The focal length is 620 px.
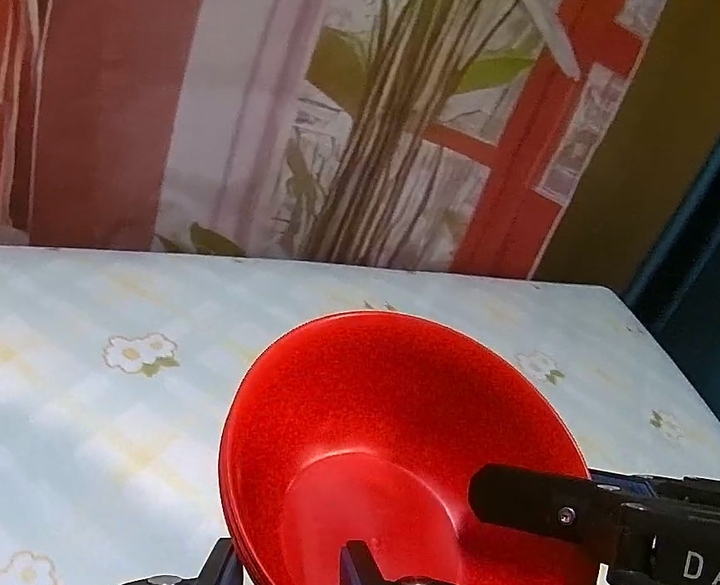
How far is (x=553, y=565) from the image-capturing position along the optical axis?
0.17 m

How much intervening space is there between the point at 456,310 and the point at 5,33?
1.319 feet

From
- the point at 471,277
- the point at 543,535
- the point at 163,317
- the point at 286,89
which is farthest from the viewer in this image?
the point at 471,277

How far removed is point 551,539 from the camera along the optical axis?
17.6 cm

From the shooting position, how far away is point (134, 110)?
1.410ft

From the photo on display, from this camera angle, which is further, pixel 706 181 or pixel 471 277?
pixel 706 181

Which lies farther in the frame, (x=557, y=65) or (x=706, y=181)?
(x=706, y=181)

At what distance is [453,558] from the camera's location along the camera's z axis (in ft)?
0.62

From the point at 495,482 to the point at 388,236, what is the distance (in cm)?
39.2

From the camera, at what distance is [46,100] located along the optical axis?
0.40m

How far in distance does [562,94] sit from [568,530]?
1.470 ft

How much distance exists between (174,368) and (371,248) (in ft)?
0.89

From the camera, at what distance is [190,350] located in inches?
13.98

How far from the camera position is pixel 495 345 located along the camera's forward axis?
0.47 meters

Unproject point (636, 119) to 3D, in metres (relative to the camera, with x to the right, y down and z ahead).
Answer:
(0.280, -0.183, 0.568)

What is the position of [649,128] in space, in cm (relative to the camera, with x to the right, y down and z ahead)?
(30.7, -18.4, 59.1)

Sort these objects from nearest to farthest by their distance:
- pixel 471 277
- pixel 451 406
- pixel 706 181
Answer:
1. pixel 451 406
2. pixel 471 277
3. pixel 706 181

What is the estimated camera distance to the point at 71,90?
403 mm

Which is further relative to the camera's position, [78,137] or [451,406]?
[78,137]

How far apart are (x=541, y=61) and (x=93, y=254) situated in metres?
0.39

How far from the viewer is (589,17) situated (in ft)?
1.55

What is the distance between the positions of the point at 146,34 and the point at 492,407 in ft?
1.15

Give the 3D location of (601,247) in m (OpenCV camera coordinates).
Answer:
(0.283, -0.061, 0.689)
